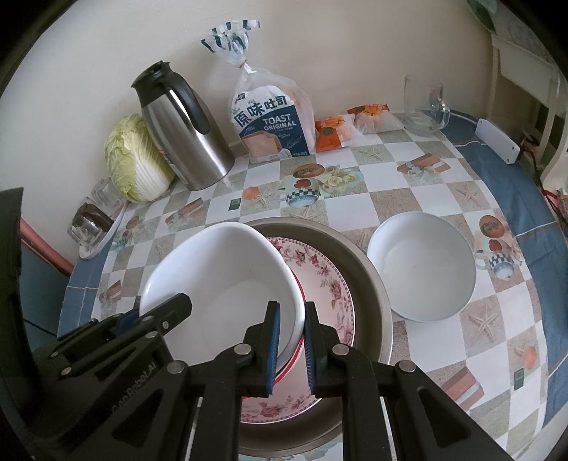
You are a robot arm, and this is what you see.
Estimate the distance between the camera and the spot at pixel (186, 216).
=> 0.378 m.
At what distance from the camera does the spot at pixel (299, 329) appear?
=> 0.094 m.
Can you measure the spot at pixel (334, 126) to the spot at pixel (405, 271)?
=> 0.284 m.
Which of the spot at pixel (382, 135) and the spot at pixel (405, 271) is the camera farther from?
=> The spot at pixel (382, 135).
